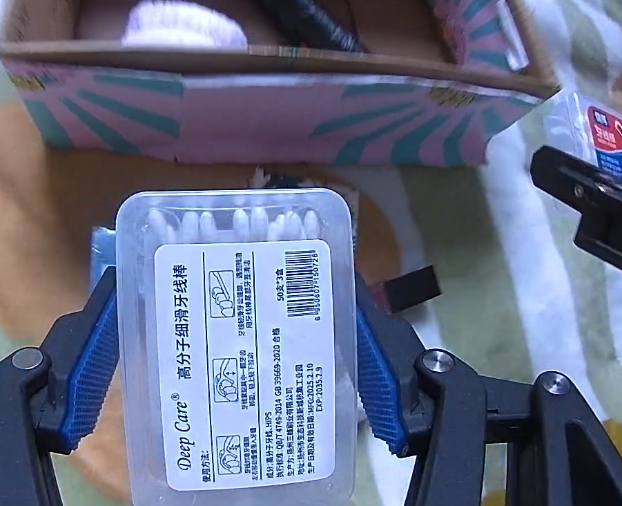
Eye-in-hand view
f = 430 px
white Deep Care label position in the image: (243, 357)
sensor-to-spot at pixel (7, 186) distance: 20 centimeters.
